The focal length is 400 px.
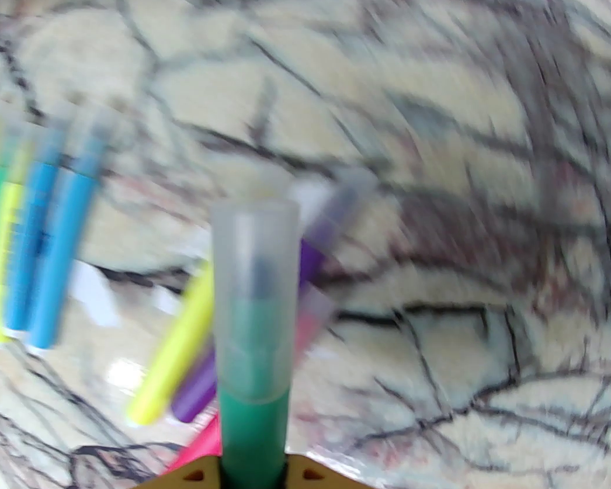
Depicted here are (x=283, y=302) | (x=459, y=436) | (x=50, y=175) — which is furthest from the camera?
(x=50, y=175)

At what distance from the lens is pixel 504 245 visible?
0.488ft

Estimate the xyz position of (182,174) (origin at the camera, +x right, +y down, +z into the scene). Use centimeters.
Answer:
(-5.4, -3.1, 16.6)

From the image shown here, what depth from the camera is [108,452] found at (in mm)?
167

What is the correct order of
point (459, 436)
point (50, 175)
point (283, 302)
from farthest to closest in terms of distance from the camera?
point (50, 175) → point (459, 436) → point (283, 302)

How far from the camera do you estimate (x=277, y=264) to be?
0.064 m

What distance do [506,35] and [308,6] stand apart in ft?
0.325

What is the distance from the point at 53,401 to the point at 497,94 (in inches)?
10.85

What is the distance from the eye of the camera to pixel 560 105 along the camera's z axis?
5.76 inches

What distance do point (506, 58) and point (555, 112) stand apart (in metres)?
0.034

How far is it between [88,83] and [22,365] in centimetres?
16.7

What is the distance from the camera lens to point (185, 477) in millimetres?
70

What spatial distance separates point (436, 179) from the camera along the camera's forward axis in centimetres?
15.3

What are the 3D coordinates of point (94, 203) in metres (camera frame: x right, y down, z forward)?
(-0.102, -0.021, 0.172)

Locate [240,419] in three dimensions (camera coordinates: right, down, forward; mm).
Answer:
(-12, 34, 70)

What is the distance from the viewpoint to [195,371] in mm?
151

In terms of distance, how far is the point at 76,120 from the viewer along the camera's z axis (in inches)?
6.90

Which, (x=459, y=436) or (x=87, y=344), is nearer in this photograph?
(x=459, y=436)

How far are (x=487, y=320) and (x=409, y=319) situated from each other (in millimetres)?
35

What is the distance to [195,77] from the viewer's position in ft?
0.550

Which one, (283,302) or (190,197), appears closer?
(283,302)

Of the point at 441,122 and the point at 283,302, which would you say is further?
the point at 441,122

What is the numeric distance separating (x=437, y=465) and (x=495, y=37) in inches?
7.85
